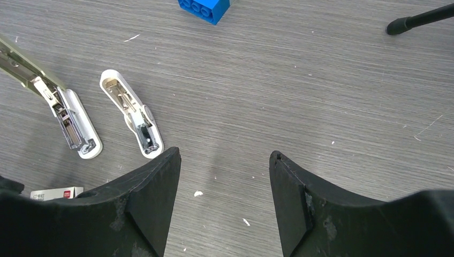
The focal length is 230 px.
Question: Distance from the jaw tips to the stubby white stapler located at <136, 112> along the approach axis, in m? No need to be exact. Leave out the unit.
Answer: 0.11

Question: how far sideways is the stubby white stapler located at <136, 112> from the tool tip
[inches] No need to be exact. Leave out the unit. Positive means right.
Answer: -4

